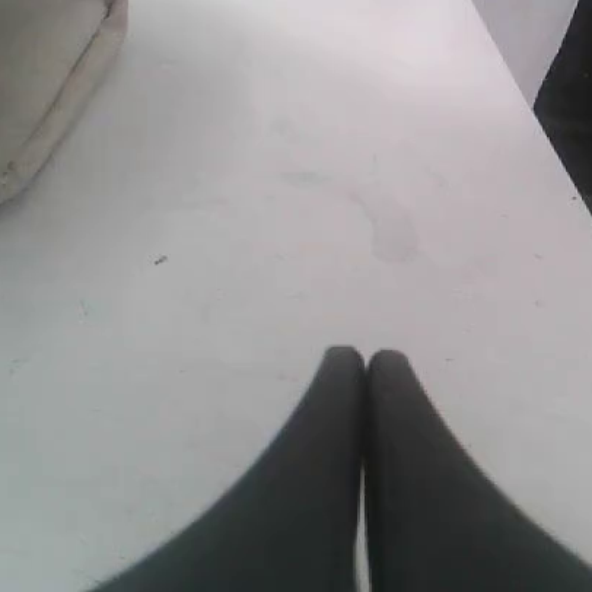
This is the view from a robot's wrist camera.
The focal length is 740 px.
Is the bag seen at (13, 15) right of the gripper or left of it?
left
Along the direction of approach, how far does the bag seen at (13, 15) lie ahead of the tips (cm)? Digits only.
28.6
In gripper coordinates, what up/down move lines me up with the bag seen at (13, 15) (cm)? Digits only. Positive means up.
3.4
